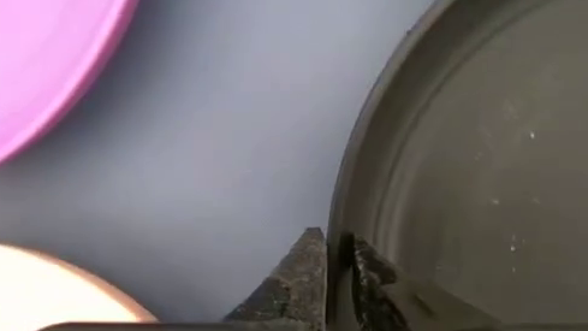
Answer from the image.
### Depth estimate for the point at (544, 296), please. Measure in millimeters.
109 mm

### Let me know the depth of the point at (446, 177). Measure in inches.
4.4 in

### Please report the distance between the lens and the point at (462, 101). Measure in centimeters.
10.9 cm

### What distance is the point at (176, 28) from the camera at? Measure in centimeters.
12.2 cm

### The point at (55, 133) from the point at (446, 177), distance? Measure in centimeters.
12.6 cm

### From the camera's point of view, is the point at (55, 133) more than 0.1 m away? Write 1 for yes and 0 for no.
1

